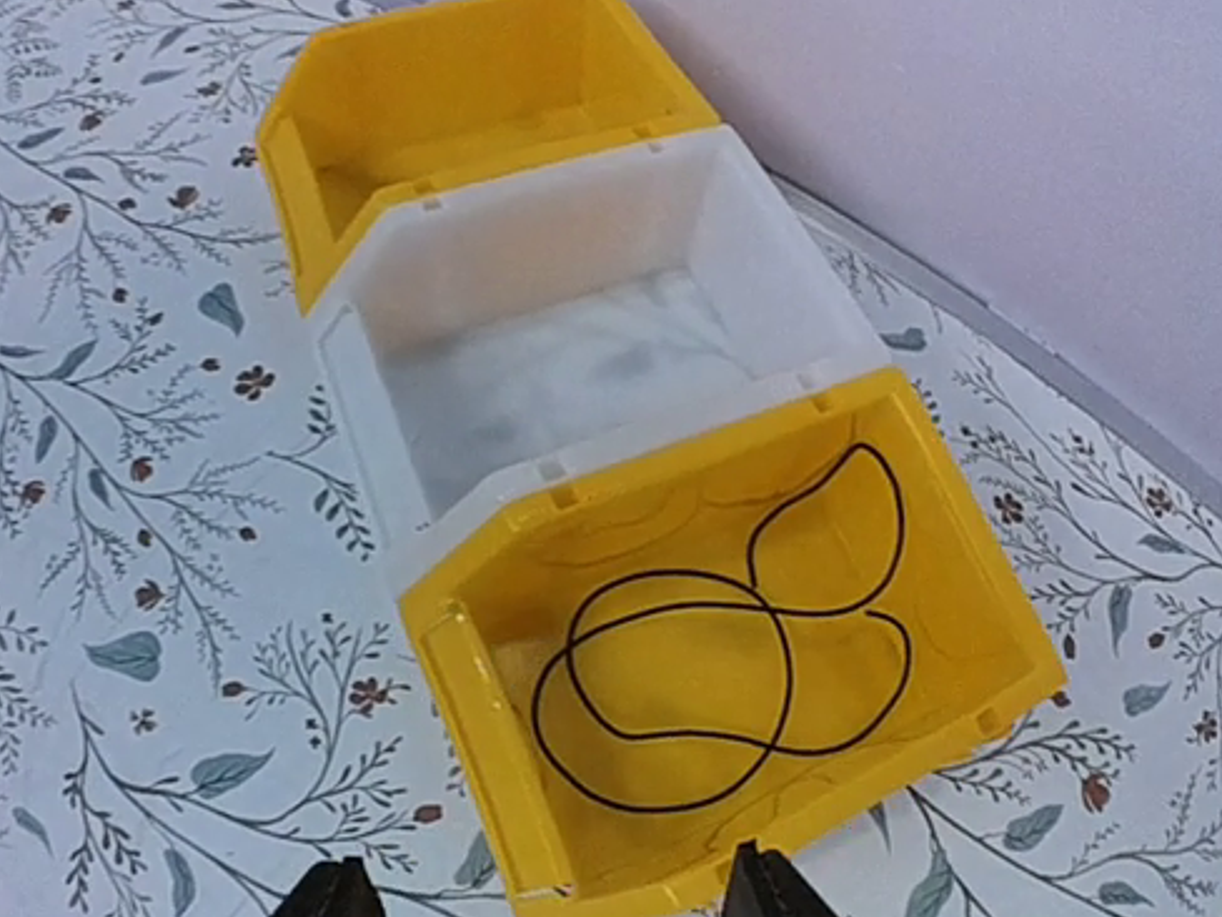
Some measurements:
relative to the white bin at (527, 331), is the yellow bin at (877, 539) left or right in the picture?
right

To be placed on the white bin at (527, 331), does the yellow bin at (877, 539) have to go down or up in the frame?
up

